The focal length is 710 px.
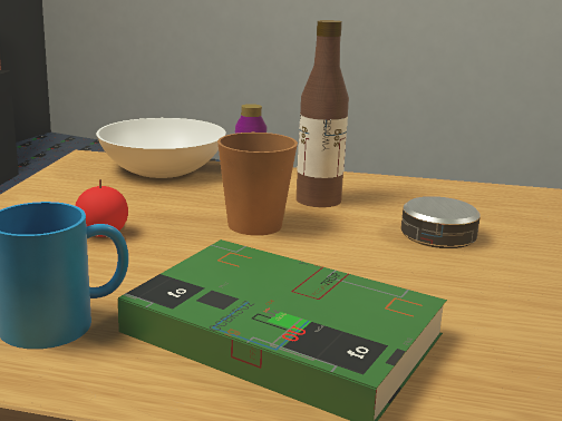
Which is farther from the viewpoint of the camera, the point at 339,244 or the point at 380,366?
the point at 339,244

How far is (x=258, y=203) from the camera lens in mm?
802

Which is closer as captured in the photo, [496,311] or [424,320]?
[424,320]

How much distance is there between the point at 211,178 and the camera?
40.08 inches

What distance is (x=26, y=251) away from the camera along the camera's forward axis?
0.537m

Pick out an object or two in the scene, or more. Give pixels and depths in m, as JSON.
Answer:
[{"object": "bottle", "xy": [323, 124], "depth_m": 0.884}, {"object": "cup", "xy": [255, 179], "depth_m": 0.788}, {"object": "book", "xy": [288, 326], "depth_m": 0.560}]

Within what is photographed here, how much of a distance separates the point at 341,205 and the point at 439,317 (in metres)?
0.334

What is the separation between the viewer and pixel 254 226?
0.816 meters

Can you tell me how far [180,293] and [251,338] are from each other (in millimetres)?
93

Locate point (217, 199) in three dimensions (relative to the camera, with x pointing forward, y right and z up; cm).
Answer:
(93.3, -8.3, 1.4)

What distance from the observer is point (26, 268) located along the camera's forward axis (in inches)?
21.37

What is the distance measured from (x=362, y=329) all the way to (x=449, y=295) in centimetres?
16.9

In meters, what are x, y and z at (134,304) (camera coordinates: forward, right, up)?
(0.582, -0.122, -0.078)

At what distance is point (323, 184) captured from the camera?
911mm

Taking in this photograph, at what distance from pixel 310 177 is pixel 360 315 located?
0.352 meters

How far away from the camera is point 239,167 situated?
78.6cm

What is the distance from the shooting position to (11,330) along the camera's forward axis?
565 millimetres
